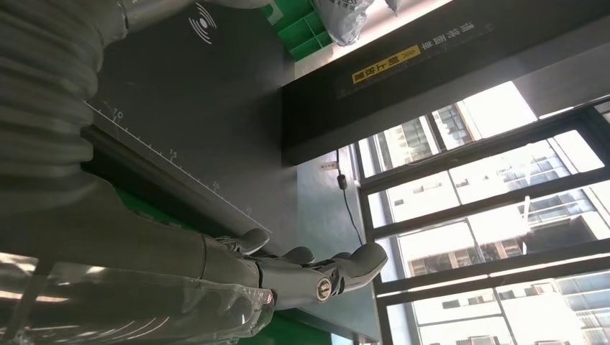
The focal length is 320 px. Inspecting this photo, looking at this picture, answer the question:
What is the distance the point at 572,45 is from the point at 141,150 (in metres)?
0.392

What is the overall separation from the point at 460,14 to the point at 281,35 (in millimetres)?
278

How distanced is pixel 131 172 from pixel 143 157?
13mm

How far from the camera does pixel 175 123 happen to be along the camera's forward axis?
0.864ft

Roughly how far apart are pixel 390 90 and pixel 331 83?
8.6 centimetres

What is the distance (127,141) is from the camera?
0.717 feet

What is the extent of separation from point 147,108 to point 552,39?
365 millimetres

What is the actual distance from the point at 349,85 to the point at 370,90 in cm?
3.3

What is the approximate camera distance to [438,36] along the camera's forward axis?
0.367 metres

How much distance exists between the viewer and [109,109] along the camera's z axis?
213mm

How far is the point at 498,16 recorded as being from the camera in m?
0.337

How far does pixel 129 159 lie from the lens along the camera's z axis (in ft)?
0.721

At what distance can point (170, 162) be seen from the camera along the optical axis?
0.811 feet

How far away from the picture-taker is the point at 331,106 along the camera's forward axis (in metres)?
0.403

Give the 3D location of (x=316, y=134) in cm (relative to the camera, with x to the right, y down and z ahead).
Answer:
(1.4, -4.6, 39.8)

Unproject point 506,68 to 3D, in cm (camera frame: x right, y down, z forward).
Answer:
(20.3, -10.3, 32.0)

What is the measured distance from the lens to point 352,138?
1.285 feet

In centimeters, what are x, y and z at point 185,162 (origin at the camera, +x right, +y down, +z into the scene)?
(-9.7, -0.8, 26.2)
